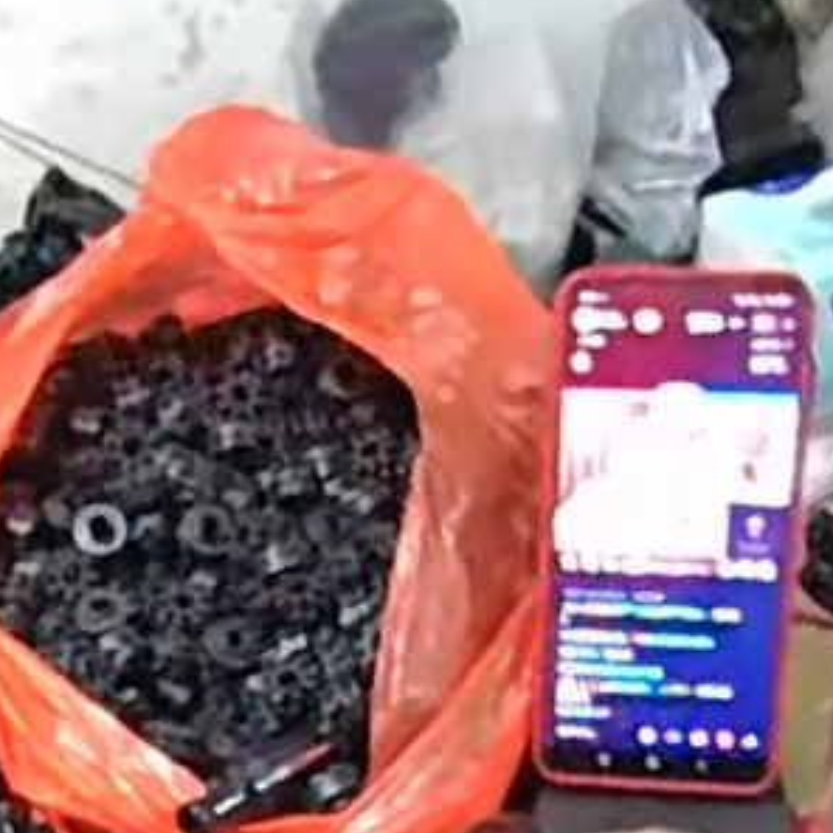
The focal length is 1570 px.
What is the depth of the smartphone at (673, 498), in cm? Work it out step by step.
Edges: (691, 265), (663, 790)
Physical span across the line of sight ≈ 16.6 cm
Apparent span = √((691 − 663)² + (790 − 265)²) = 526 px
Depth = focal length × physical span ÷ apparent span = 1570 × 16.6 ÷ 526 = 49.5 cm
